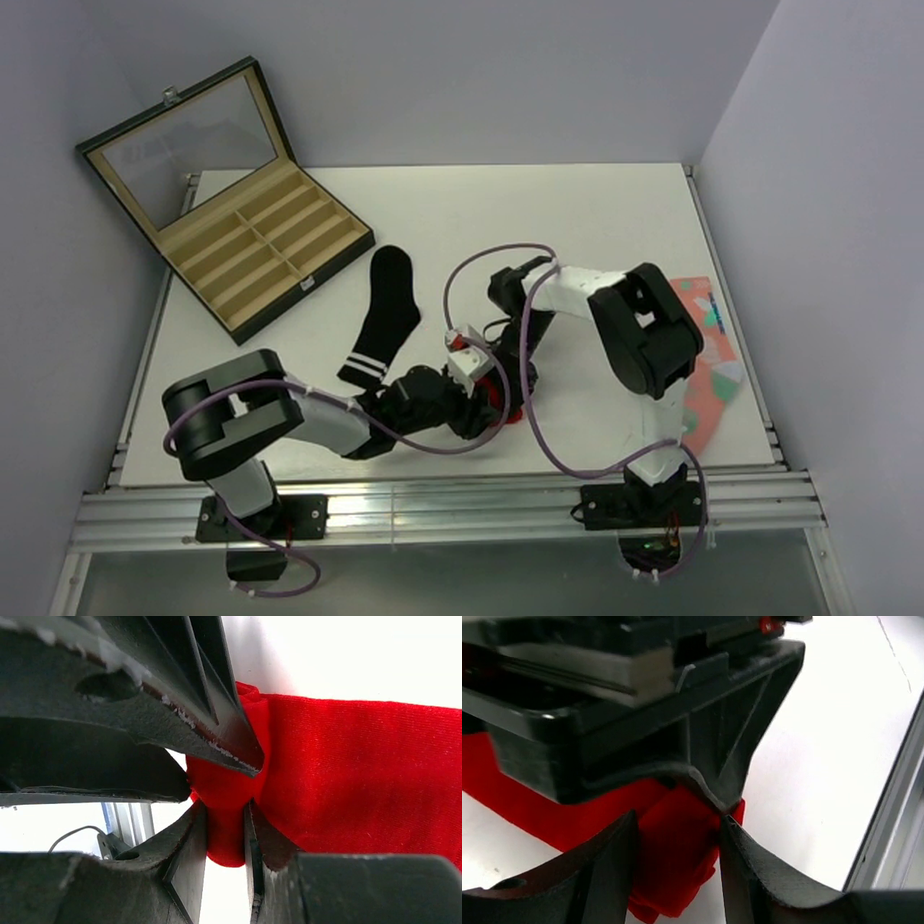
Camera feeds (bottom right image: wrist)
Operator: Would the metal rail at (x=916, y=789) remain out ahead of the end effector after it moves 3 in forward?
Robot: nope
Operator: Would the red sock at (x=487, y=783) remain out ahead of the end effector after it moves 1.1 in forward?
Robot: nope
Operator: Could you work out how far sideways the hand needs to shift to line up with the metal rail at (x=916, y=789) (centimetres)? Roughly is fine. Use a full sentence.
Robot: Centering the tool tip on the metal rail at (x=916, y=789) calls for a sideways translation of 16 cm right.
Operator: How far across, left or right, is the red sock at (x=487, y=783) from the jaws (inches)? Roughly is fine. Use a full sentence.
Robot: Compared with the fingertips, the red sock at (x=487, y=783) sits off to the side by 3 in left.
